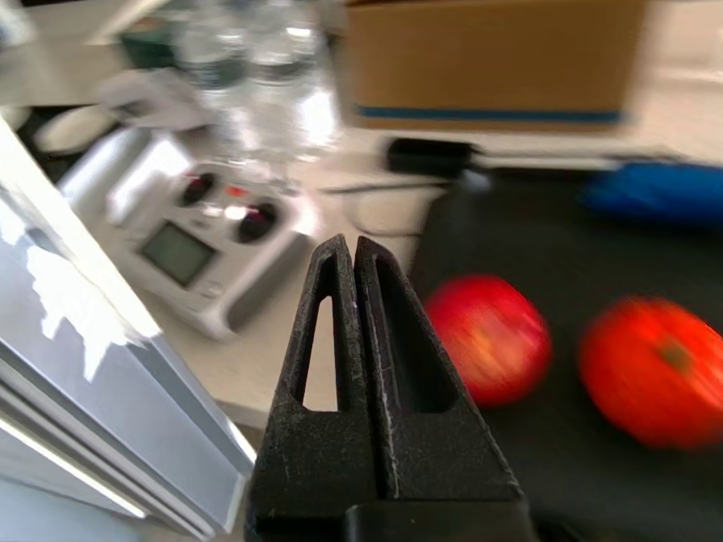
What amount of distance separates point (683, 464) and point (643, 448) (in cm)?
2.2

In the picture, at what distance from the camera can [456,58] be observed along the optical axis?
1.788ft

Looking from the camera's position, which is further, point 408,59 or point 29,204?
point 408,59

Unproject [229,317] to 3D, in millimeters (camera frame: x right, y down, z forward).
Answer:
(-115, 40, 439)

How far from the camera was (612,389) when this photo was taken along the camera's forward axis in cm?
32.5

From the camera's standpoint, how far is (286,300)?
0.463 meters

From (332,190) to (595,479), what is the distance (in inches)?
14.10

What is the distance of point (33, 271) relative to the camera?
217 millimetres

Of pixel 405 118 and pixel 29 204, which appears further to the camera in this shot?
pixel 405 118

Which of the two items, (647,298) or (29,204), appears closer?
(29,204)

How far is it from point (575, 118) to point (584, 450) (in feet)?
1.124

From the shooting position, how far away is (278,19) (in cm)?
52.3

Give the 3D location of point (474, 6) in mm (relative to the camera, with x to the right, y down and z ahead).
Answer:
(104, -250, 501)

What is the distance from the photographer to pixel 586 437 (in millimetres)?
346

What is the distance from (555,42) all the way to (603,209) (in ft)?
0.558

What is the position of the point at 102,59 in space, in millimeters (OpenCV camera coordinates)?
(-483, -395, 920)

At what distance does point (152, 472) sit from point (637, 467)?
0.301 meters

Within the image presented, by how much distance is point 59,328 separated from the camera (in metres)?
0.235

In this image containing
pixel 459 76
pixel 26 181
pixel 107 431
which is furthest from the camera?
pixel 459 76

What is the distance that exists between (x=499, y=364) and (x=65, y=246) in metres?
0.253

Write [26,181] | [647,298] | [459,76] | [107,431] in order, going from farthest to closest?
1. [459,76]
2. [647,298]
3. [107,431]
4. [26,181]

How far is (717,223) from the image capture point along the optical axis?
0.422 meters

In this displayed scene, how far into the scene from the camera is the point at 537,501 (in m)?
0.321
